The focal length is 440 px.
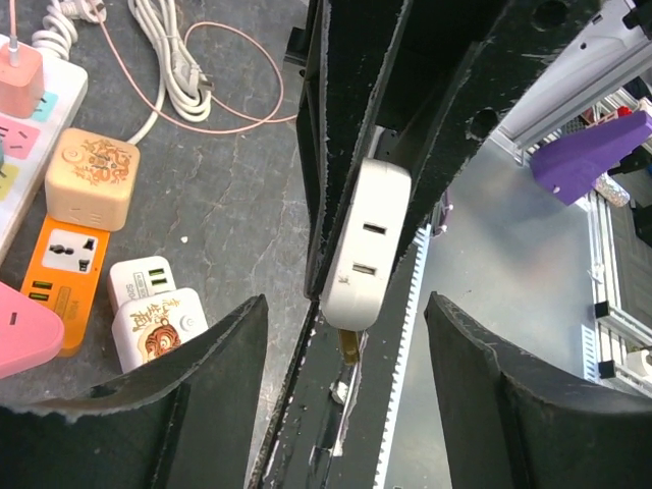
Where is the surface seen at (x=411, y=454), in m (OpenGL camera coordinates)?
(0.094, -0.231, -0.477)

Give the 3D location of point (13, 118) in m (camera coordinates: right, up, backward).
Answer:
(-0.267, 0.108, -0.394)

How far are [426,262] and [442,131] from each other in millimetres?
491

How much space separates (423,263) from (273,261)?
219 millimetres

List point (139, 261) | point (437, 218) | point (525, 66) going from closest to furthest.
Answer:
point (525, 66) → point (139, 261) → point (437, 218)

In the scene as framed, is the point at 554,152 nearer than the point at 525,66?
No

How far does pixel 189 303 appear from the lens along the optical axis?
1.116 feet

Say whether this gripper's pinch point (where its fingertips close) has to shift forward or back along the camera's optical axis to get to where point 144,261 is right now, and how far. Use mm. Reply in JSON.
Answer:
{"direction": "forward", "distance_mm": 249}

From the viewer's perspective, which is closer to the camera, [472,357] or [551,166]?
[472,357]

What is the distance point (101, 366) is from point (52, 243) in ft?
0.353

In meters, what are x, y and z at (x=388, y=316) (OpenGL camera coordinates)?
(0.077, -0.088, -0.536)

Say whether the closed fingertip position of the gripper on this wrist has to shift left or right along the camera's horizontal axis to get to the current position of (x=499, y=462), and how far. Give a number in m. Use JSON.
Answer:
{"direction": "right", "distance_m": 0.022}

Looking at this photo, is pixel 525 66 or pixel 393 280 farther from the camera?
pixel 393 280

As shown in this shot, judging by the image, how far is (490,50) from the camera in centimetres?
11.0

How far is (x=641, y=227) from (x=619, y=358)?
2847 mm

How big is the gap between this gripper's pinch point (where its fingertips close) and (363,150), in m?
0.050

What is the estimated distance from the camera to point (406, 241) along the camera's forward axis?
148 mm

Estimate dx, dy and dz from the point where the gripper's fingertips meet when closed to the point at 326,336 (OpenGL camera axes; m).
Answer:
(-0.006, -0.082, -0.338)

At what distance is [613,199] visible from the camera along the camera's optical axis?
948 millimetres

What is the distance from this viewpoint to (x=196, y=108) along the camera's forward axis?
504 millimetres

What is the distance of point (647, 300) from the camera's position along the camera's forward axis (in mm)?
2633

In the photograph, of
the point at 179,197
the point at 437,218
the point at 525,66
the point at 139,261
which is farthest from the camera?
the point at 437,218

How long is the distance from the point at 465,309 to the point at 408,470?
0.759 feet

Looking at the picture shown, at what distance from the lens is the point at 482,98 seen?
0.395 feet

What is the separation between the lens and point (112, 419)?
53mm

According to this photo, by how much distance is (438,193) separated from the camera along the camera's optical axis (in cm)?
14.0

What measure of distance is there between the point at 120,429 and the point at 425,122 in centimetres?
11.5
